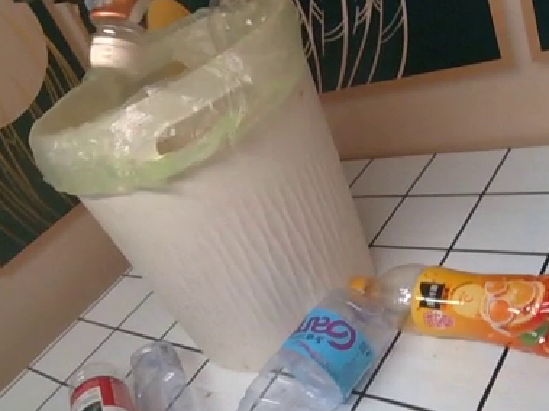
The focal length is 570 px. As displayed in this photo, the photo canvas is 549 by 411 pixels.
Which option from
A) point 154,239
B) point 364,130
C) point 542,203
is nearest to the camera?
point 154,239

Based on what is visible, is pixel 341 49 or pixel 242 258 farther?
pixel 341 49

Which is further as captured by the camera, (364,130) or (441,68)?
(364,130)

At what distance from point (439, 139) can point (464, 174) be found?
0.083 meters

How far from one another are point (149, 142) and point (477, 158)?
1.566 feet

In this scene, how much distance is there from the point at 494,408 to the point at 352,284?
17.7 centimetres

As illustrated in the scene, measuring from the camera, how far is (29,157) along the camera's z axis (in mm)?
873

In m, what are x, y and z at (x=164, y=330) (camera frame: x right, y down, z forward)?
(-0.140, 0.159, 0.710)

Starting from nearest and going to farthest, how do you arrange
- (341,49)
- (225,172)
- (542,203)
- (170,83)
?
(170,83), (225,172), (542,203), (341,49)

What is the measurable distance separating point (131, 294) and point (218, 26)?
0.409m

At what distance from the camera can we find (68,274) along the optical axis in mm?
907

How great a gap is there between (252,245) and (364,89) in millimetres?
400

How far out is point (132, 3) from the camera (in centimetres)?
39.1

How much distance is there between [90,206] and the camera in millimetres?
498

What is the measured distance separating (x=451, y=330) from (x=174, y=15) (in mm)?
665

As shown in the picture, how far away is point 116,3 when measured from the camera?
1.276 feet

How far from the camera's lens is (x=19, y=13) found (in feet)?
2.854

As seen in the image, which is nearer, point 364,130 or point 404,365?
point 404,365

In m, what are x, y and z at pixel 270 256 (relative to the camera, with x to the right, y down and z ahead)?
(-0.004, 0.045, 0.501)

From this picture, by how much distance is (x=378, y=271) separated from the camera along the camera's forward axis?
0.632 m

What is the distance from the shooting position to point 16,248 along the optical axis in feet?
2.783

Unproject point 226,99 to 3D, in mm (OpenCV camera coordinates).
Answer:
(-35, -76, 420)

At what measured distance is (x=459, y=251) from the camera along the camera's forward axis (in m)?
0.606
